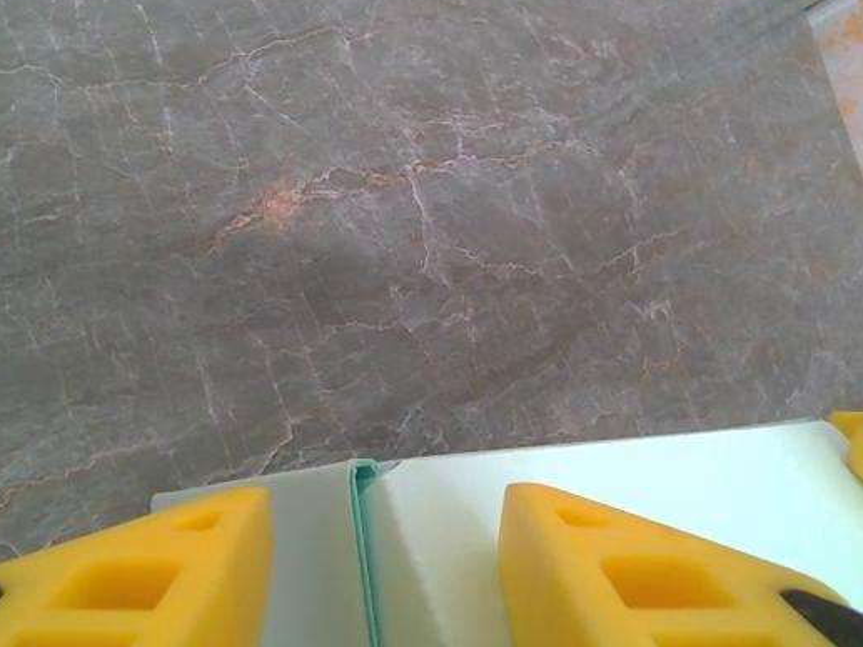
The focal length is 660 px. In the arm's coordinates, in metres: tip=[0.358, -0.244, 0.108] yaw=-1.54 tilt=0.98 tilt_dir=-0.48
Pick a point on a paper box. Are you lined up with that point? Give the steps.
Paper box: pixel (434, 542)
Spot straight below the gripper: (384, 517)
Error right in the picture: about 0.003 m
Error up in the picture: about -0.003 m
Picture right, in the arm's axes = (cos(yaw), sin(yaw)) = (cos(-1.54), sin(-1.54)) = (0.031, -1.000)
Picture up, in the arm's axes = (-sin(yaw), cos(yaw)) = (1.000, 0.031)
Move = error right * picture right + error up * picture up = 0.003 * (0.031, -1.000) + (-0.003) * (1.000, 0.031) = (-0.003, -0.003) m
Goal = tip + move = (0.358, -0.244) + (-0.003, -0.003) = (0.355, -0.247) m
Length of the move = sqrt((-0.003)^2 + (-0.003)^2) = 0.004 m
Lined up (within 0.02 m)? 0.004 < 0.02, so yes
